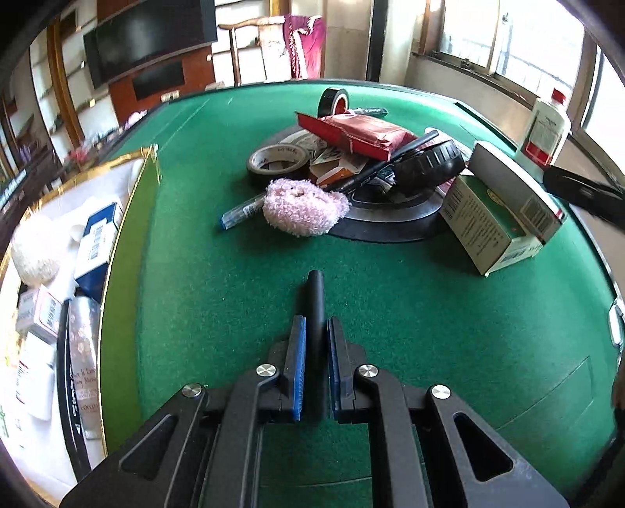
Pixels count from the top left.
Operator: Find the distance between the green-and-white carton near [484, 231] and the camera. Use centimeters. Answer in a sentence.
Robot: In this image, the depth of the green-and-white carton near [484, 231] is roughly 13.6 centimetres.
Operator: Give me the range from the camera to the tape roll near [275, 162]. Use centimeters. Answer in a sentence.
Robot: The z-distance from the camera to the tape roll near [275, 162] is 21.3 centimetres.
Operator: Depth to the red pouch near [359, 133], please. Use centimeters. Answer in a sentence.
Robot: In this image, the depth of the red pouch near [359, 133] is roughly 16.7 centimetres.
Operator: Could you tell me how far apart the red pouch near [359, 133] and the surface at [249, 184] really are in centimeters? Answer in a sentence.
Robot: The red pouch near [359, 133] and the surface at [249, 184] sit about 10.4 centimetres from each other.
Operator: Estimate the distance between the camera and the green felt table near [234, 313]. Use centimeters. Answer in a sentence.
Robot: In this image, the depth of the green felt table near [234, 313] is roughly 13.0 centimetres.
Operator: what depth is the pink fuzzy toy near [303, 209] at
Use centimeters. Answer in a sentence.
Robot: From the lens, the pink fuzzy toy near [303, 209] is about 13.9 centimetres away.
